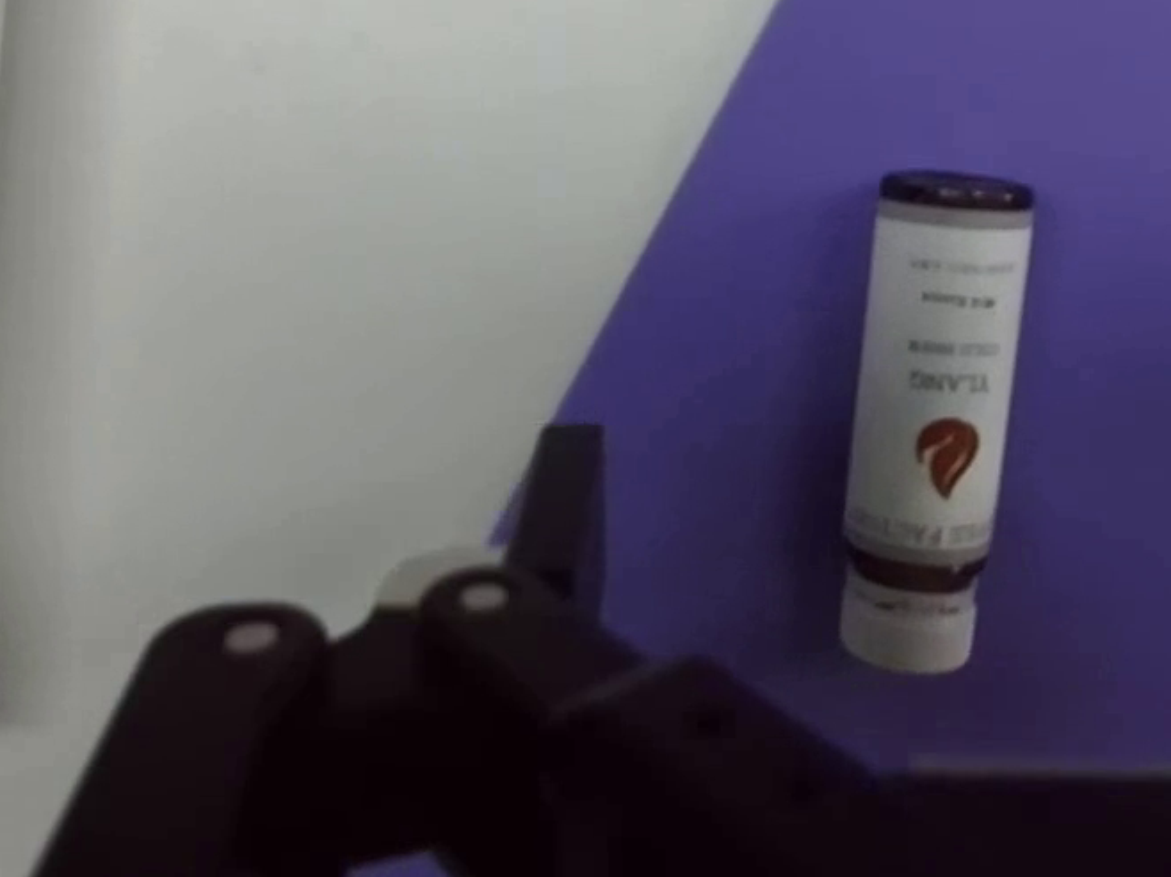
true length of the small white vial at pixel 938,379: 8 centimeters
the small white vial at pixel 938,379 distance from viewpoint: 20 centimeters
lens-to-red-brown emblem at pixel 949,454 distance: 20 centimeters
